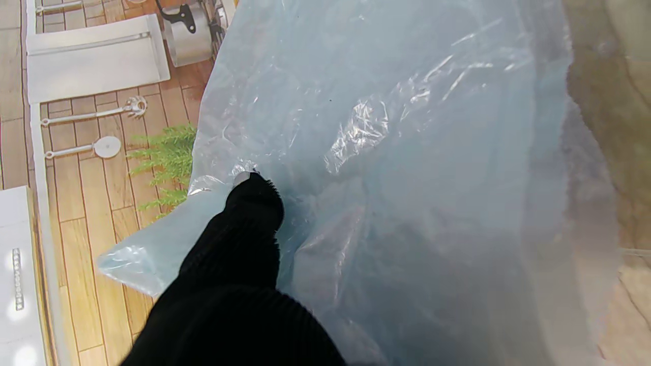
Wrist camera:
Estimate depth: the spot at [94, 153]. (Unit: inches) 13.8 in
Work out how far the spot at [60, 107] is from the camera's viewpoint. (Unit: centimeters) 36.0 cm
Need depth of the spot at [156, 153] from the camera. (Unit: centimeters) 36.3 cm
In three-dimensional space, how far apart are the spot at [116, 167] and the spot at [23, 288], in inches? 6.4 in
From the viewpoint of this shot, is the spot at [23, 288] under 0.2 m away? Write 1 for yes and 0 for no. 0
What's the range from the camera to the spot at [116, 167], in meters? 0.351 m
